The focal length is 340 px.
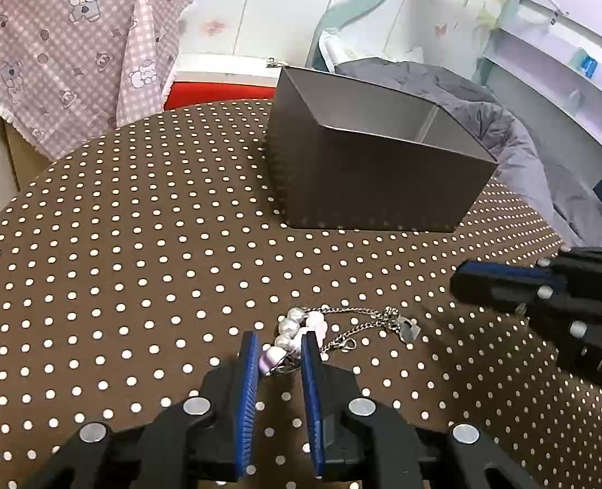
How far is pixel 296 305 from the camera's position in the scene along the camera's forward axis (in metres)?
0.161

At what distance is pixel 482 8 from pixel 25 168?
239.7 centimetres

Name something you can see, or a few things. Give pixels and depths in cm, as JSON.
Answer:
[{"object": "dark box", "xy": [365, 176], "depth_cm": 18.3}, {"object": "polka-dot table", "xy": [85, 303], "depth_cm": 12.8}]

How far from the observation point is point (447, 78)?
139.6 cm

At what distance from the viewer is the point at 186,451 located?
0.060m

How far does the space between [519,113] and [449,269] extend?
6.639ft

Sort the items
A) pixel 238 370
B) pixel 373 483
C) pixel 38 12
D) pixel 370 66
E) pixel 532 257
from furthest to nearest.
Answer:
pixel 370 66 > pixel 38 12 > pixel 532 257 > pixel 238 370 > pixel 373 483

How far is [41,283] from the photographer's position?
125mm

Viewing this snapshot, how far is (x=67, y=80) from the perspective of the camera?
652mm

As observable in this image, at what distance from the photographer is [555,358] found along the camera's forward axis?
18.6cm

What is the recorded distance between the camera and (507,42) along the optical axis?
1.540 m

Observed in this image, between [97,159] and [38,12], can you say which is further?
[38,12]

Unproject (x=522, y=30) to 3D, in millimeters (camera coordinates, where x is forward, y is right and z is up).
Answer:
(1414, 1355, 1295)

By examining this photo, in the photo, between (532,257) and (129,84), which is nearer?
(532,257)

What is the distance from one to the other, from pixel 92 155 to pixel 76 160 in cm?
1.2

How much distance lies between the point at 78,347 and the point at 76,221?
0.078 metres

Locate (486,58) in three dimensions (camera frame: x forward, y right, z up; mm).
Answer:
(1703, 1199, 1196)

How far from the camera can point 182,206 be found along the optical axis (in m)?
0.187
